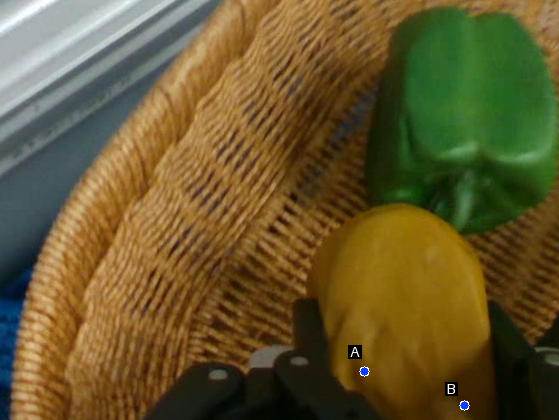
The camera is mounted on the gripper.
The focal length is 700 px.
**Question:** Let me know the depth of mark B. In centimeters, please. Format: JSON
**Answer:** {"answer_cm": 14.7}

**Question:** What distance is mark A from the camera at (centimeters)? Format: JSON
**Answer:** {"answer_cm": 15.2}

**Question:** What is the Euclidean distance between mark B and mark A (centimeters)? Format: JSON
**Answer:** {"answer_cm": 2.1}

